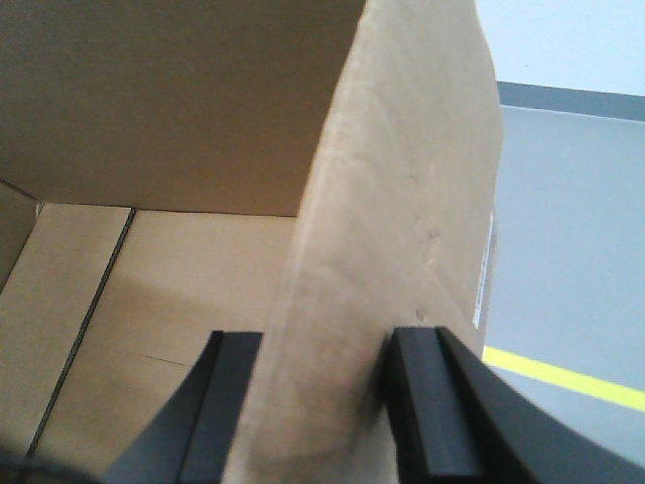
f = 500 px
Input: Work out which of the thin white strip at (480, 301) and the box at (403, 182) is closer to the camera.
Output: the box
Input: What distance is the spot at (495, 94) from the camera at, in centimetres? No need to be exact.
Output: 20cm
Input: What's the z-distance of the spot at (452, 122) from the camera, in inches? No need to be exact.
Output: 6in
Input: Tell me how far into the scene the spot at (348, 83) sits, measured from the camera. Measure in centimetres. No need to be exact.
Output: 10cm
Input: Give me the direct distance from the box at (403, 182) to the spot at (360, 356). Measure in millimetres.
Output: 43mm
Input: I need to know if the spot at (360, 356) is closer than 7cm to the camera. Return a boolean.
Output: false
